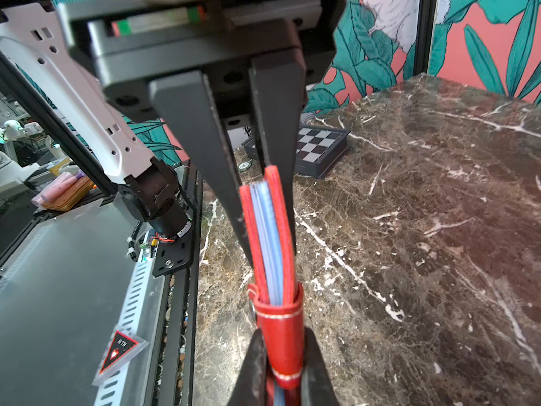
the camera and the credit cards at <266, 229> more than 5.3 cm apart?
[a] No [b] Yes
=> b
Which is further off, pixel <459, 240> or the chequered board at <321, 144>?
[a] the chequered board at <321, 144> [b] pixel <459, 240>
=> a
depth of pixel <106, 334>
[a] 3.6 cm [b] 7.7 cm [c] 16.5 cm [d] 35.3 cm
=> d
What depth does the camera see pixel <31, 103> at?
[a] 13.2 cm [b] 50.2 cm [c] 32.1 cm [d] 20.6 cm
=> b
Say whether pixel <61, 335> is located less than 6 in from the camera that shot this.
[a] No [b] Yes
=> a
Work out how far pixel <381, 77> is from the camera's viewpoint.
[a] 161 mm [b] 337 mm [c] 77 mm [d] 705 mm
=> d
